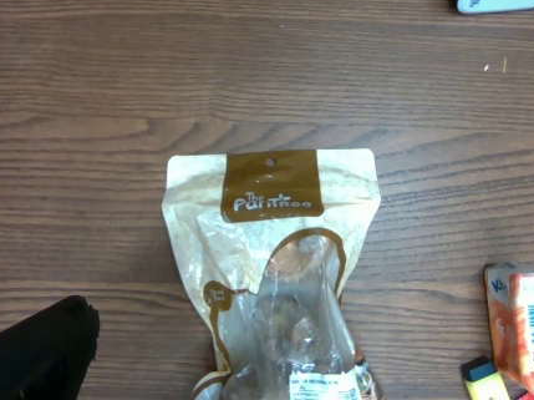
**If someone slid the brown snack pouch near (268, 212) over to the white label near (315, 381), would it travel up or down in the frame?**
down

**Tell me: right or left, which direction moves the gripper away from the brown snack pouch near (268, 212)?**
right

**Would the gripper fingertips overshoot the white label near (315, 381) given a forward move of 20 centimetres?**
yes

